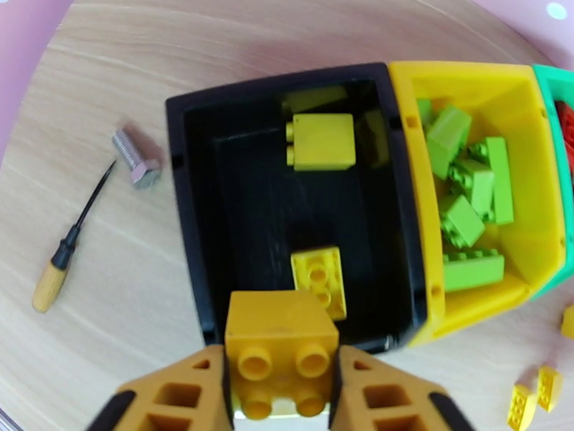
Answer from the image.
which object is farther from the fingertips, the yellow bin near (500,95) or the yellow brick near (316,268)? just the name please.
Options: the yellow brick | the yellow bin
the yellow bin
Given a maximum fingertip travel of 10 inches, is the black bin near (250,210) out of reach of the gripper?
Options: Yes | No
No
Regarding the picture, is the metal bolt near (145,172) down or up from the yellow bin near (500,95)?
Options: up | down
down
